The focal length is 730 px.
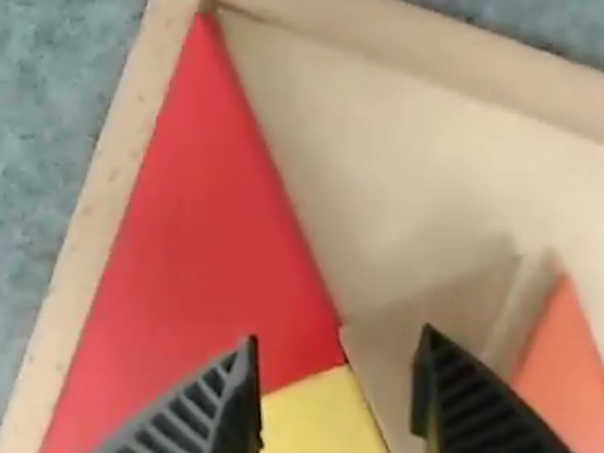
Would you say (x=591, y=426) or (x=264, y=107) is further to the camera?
(x=264, y=107)

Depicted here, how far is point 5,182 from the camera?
0.509 ft

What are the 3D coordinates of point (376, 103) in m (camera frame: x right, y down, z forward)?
(0.014, -0.022, 0.135)

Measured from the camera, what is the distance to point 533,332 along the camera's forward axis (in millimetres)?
123

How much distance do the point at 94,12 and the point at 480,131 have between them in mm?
80

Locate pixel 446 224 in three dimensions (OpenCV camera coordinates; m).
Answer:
(0.026, 0.000, 0.132)

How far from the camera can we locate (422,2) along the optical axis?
13.6 cm

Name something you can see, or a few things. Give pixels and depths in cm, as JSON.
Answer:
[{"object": "tray", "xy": [498, 45], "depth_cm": 12.4}]

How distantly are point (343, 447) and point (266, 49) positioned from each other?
2.95 inches

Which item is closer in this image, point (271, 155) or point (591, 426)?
point (591, 426)

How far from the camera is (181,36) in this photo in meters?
0.136

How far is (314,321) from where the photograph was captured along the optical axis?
0.429ft

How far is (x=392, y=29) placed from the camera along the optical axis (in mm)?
128

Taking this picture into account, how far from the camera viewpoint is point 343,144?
136mm

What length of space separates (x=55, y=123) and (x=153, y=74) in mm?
28

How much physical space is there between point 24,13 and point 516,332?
11.6cm

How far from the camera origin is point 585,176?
4.98 inches
